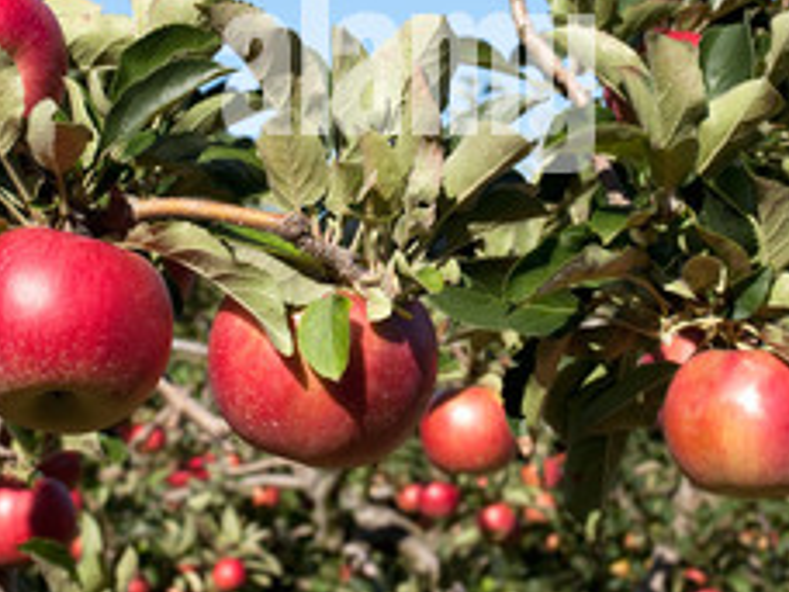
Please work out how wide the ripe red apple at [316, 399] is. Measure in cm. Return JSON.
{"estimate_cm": 7.7}
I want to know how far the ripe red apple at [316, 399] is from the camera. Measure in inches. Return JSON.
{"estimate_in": 27.1}
